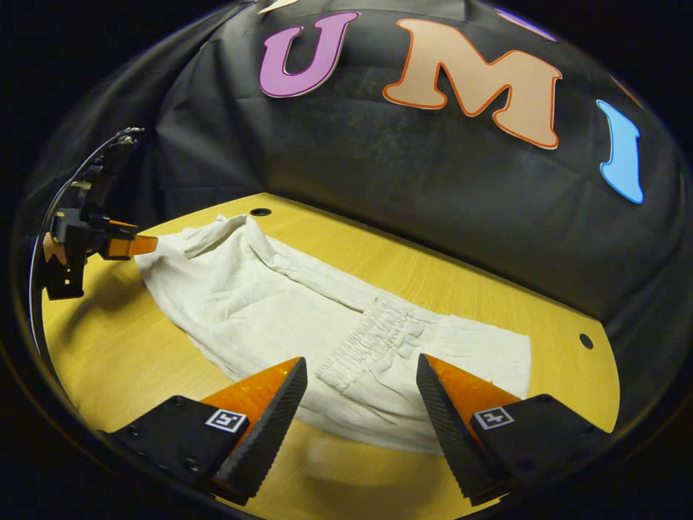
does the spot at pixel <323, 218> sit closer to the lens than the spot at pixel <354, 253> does No
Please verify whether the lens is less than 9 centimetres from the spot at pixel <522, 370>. No
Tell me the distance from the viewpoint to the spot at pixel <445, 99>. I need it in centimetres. 30.4 centimetres
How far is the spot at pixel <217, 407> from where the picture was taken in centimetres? 6.7 centimetres
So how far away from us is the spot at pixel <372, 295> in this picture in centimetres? 34.3 centimetres
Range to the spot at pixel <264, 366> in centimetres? 21.3 centimetres
